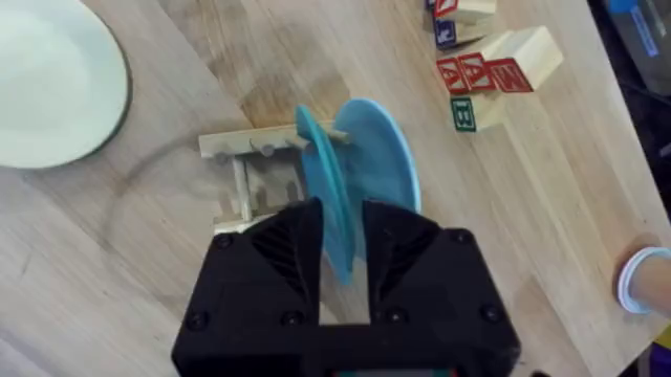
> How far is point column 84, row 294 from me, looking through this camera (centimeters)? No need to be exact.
27 cm
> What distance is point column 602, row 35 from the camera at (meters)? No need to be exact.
1.54 m
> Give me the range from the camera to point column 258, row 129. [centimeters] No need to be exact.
28 cm
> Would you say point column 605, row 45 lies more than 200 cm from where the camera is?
nope
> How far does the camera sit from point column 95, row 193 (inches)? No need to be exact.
10 in
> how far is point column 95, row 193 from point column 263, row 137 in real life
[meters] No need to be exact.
0.12 m
